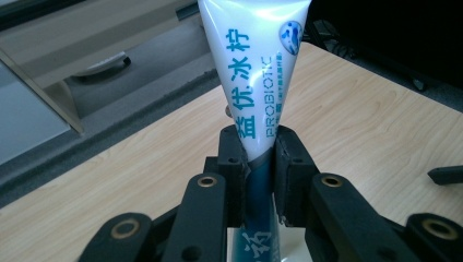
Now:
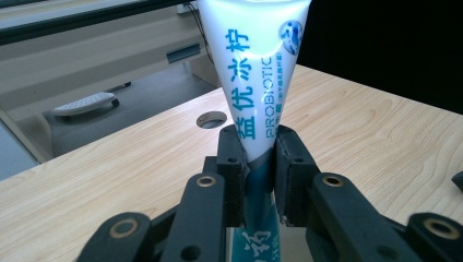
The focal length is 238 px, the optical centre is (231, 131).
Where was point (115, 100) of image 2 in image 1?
[126, 59]
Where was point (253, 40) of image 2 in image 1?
moved
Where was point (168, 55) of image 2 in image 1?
[178, 12]
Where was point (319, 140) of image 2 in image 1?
[329, 132]
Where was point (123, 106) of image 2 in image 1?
[135, 64]
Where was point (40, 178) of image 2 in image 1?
[108, 163]
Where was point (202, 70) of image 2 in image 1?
hidden
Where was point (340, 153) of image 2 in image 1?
[346, 145]
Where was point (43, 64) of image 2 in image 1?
[58, 31]
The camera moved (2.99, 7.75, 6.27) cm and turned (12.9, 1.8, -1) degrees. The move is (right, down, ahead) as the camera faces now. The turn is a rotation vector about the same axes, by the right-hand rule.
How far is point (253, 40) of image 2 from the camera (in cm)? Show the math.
In image 1: it moved, so can't triangulate
Depth ≈ 7.4 cm
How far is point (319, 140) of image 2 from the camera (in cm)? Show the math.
In image 1: (329, 132)
Lens distortion: small
Without the rotation = (329, 132) rotated by (-12.9, -1.8, 1) degrees = (322, 188)
Disparity in y = 188 − 140 = 48 px
Pixels from centre = 188 − 131 = 57 px
Depth = (focal length × move down − pixels from centre × move ahead) ÷ disparity = (238 × 7.75 − 57 × 6.27) ÷ 48 = (1844.5 − 357.39) ÷ 48 = 1487.11 ÷ 48 = 31.0 cm
